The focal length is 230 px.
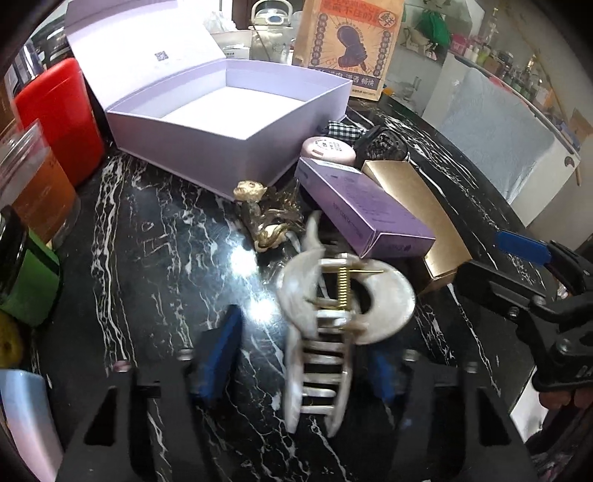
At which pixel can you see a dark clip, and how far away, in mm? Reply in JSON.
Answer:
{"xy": [382, 145], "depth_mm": 173}

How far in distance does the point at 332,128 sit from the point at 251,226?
0.139 m

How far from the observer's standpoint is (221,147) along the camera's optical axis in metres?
0.132

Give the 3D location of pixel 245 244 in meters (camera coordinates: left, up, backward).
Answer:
(0.034, 0.004, -0.152)

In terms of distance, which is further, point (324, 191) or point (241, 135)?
point (241, 135)

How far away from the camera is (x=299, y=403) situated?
0.092 meters

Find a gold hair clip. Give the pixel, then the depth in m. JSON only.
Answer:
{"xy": [265, 219], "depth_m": 0.135}

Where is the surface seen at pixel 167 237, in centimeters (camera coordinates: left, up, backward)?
(9.4, 1.0, -14.8)

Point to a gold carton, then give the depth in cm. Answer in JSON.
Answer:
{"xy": [419, 208], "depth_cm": 13.5}

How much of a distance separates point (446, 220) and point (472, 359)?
0.108m

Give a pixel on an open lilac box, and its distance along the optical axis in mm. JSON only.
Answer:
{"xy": [230, 111], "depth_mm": 251}

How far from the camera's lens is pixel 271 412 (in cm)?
9.9

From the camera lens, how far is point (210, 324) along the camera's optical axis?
0.397 ft

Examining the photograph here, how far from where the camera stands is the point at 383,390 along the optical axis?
0.216ft

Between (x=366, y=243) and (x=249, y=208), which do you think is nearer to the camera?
(x=366, y=243)

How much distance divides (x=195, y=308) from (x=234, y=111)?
9.97 inches

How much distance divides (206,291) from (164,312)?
0.031m

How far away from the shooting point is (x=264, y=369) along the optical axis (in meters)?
0.112

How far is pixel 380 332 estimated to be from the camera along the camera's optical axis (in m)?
0.077

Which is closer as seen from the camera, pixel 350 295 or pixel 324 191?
pixel 350 295

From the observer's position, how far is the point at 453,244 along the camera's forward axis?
12.3 cm

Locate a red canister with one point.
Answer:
[59,115]

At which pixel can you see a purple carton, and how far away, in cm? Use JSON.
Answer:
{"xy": [367, 211], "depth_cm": 9.9}
